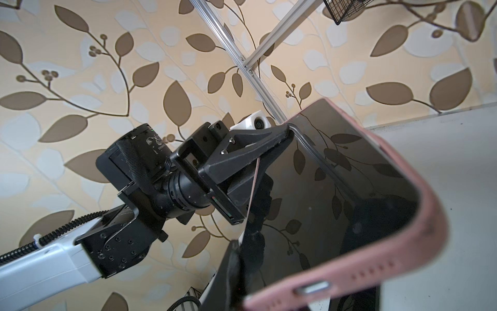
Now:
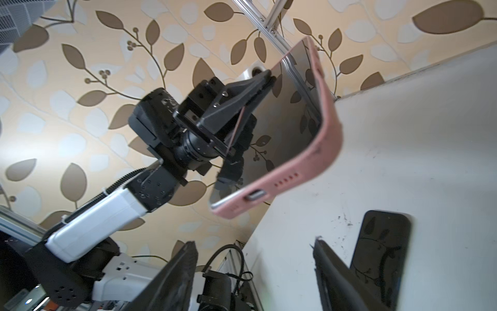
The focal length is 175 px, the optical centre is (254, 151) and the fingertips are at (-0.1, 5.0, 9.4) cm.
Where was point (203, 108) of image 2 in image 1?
[206, 153]
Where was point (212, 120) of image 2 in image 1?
[220, 168]
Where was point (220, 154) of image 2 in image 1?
[218, 207]
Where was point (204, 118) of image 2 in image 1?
[210, 166]
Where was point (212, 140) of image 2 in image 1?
[213, 189]
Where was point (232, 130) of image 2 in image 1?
[236, 181]
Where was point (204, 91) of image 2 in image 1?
[208, 135]
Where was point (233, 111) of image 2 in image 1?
[245, 162]
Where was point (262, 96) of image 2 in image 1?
[279, 150]
